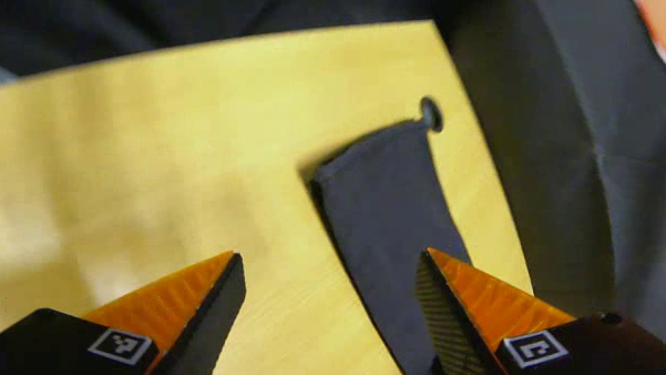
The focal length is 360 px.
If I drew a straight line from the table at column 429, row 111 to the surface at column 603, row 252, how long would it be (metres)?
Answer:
0.448
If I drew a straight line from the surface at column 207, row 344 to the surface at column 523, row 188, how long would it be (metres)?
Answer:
0.592
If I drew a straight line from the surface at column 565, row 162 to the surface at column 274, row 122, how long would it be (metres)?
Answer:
0.468
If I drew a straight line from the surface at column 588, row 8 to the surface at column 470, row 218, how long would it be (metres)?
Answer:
0.394
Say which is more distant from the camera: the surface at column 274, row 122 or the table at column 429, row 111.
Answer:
table at column 429, row 111
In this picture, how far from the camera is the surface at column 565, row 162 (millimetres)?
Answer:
485
